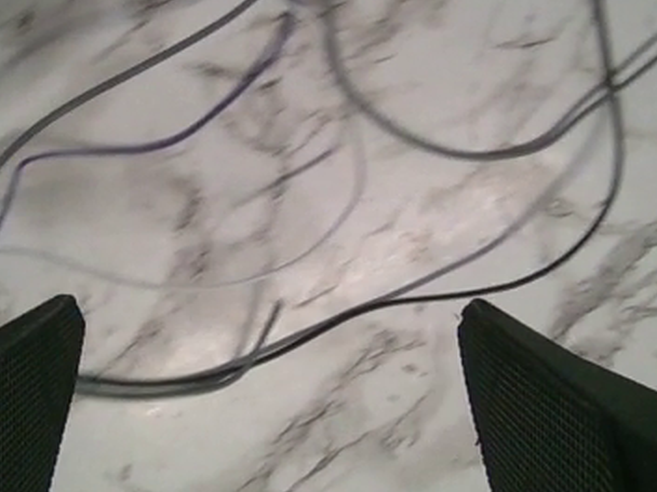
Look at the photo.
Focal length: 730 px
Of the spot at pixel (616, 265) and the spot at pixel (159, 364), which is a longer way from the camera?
the spot at pixel (616, 265)
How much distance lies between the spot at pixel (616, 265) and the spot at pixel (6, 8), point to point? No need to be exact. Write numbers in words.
two hundred sixty-three millimetres
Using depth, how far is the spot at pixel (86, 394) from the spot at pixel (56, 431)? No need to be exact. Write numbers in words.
one hundred forty-seven millimetres
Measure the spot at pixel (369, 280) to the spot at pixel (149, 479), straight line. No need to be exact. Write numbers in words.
one hundred nineteen millimetres
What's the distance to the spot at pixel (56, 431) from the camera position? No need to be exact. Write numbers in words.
one hundred thirty-four millimetres
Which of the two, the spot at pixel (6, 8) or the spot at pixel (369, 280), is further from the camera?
the spot at pixel (369, 280)
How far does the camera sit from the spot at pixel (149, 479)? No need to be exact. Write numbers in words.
two hundred ninety-two millimetres
